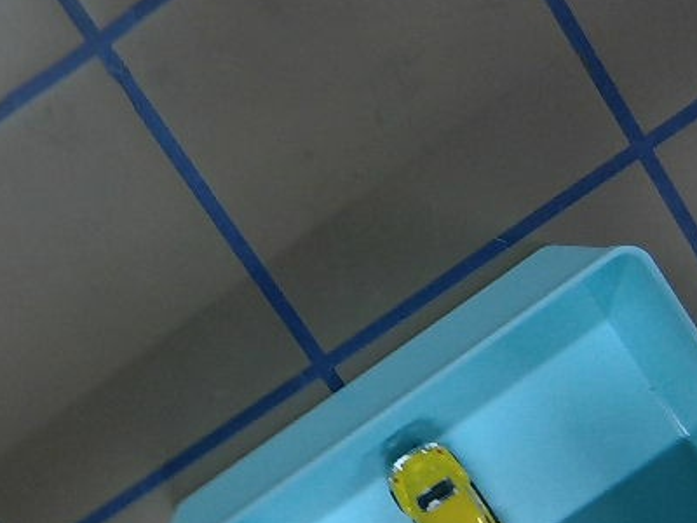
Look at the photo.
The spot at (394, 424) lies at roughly 52 cm from the camera.
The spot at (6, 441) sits 50 cm from the camera.
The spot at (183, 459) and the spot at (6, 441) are 11 cm apart.
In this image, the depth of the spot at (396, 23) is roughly 49 cm.
